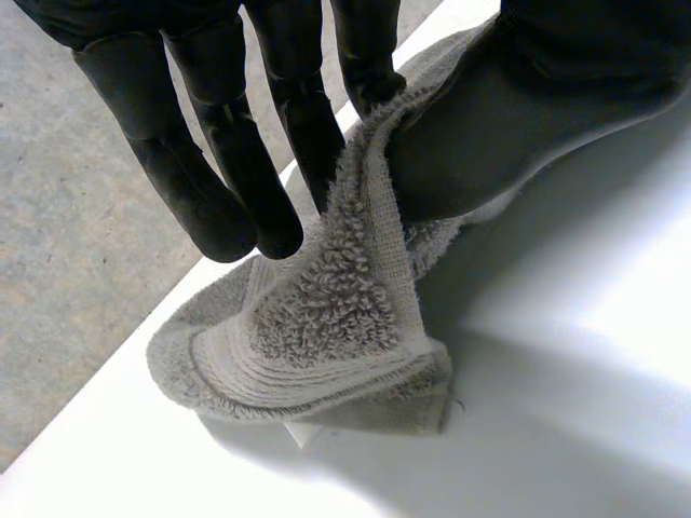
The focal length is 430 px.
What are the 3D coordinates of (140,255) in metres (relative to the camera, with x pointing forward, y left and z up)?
(0.633, 0.309, 0.011)

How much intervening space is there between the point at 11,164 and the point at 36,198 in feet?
0.159

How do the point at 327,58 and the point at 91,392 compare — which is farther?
the point at 327,58

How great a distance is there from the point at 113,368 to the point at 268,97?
48.2cm

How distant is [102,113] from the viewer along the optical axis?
59.4 centimetres

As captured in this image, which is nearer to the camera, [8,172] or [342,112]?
[8,172]

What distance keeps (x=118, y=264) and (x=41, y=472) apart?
0.275 metres

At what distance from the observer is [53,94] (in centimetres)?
56.3

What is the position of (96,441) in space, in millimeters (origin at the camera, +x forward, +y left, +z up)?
(423, 252, -181)

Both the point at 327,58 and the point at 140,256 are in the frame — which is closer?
the point at 140,256

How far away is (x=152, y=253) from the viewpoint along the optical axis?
0.642m

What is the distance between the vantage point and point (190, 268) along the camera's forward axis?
67.0 centimetres

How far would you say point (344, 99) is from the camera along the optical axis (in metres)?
0.787

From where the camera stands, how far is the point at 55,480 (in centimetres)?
42.3

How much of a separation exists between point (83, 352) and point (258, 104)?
469 millimetres

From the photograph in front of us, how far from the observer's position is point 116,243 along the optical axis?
24.22 inches

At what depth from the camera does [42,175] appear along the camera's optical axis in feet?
1.848
